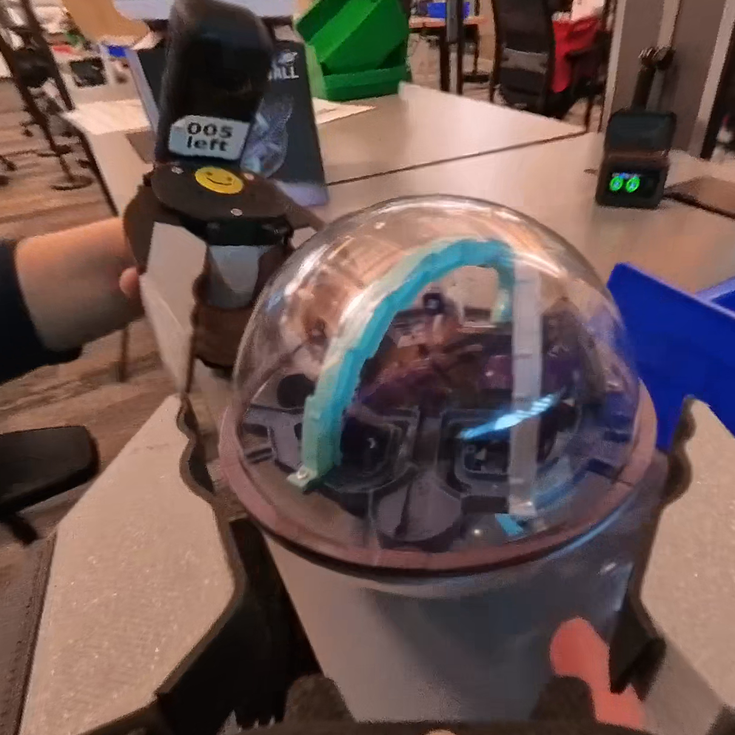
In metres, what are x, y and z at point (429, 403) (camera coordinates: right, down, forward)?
(0.018, 0.011, 0.133)

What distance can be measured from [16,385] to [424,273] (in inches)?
80.29

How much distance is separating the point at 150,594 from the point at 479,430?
0.279ft

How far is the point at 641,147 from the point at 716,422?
59.9 cm

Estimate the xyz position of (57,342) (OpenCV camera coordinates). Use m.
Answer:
(-0.204, -0.012, 0.374)

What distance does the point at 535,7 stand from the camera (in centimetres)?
247.9

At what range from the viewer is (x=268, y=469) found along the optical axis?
5.74 inches

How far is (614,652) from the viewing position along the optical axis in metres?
0.066

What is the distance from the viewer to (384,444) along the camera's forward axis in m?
0.134

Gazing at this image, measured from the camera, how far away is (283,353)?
15.5 cm

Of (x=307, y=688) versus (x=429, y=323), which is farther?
(x=429, y=323)

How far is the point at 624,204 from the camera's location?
1.874 ft

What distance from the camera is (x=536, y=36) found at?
8.443 ft

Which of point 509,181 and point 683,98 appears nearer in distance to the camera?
point 509,181

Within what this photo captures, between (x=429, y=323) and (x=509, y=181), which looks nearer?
(x=429, y=323)

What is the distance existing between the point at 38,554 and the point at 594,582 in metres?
0.211

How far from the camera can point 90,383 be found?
1782 millimetres

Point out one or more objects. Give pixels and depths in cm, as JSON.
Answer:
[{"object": "maze ball", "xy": [436, 380], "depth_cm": 13.5}]
